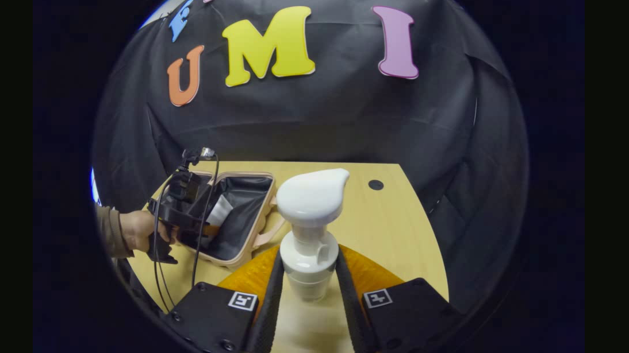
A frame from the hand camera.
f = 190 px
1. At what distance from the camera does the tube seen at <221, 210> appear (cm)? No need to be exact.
Depth: 49 centimeters.
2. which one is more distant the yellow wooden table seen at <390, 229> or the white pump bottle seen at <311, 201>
The yellow wooden table, I'd say.
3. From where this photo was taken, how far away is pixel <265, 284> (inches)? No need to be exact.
Roughly 3 inches from the viewpoint.
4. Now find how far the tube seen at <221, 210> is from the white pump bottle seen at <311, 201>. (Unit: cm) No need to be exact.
It's about 49 centimeters.
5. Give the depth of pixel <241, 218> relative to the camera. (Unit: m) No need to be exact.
Around 0.49 meters.
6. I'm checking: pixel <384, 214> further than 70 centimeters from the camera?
No.
